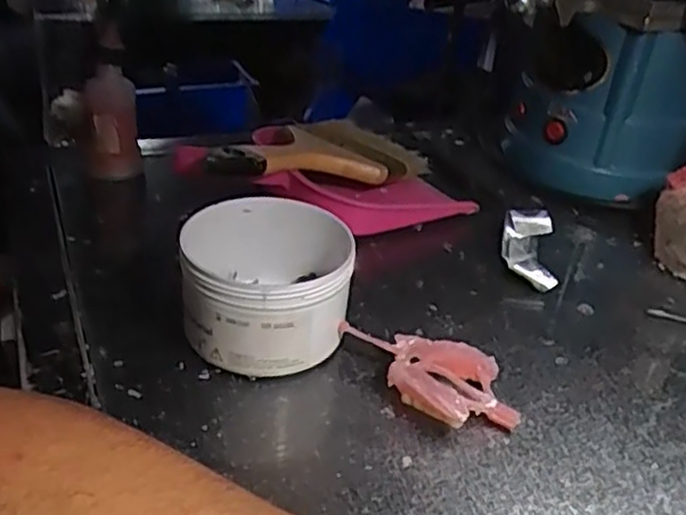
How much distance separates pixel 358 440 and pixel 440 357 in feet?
0.228

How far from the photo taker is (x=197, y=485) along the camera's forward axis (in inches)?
9.20

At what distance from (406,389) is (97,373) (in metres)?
0.161

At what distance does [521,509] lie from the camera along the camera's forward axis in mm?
318

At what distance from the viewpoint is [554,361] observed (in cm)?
41.1

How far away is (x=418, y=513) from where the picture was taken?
313 millimetres

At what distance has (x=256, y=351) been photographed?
36.3 cm

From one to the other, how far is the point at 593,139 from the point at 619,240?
8.3cm

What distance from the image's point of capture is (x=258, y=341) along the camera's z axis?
0.360 meters

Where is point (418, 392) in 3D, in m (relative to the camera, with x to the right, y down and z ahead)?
(0.037, 0.065, 0.346)

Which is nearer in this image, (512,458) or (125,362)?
(512,458)

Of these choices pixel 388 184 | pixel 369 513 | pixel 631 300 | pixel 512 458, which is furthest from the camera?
pixel 388 184

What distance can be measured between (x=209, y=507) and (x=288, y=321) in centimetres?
13.8

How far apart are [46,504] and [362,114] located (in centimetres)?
78.0

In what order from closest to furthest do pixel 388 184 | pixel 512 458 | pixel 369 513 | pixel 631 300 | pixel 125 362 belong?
pixel 369 513 → pixel 512 458 → pixel 125 362 → pixel 631 300 → pixel 388 184

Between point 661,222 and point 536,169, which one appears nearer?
point 661,222

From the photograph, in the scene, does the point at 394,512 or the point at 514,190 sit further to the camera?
the point at 514,190

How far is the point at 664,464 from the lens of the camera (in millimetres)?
351

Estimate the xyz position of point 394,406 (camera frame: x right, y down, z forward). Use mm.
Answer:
(27, 77, 368)

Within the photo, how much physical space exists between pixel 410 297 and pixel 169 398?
0.543ft

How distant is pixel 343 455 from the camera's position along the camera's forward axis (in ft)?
1.096

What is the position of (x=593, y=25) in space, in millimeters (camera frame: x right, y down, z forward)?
(193, -179, 551)

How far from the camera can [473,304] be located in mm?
454
